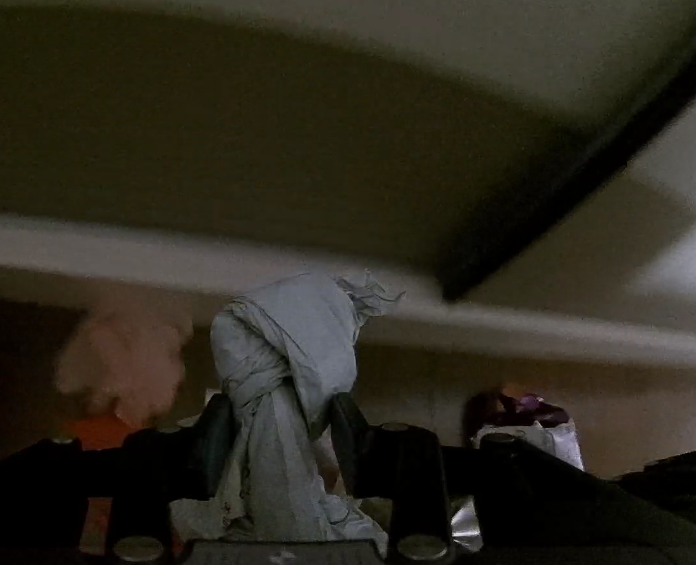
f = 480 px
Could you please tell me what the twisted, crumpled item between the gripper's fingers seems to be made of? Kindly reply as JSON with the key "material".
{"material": "thin, crumpled sheet material, such as paper or plastic"}
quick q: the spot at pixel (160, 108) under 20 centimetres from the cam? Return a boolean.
false
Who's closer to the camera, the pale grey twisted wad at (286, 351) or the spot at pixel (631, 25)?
pale grey twisted wad at (286, 351)
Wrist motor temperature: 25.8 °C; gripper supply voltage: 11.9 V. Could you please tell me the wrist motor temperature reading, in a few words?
It is 25.8 °C.
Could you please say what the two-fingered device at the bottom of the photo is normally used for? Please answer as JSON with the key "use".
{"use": "gripping and holding objects"}
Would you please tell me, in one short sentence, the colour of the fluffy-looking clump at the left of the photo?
The fluffy-looking clump is a dull pink.
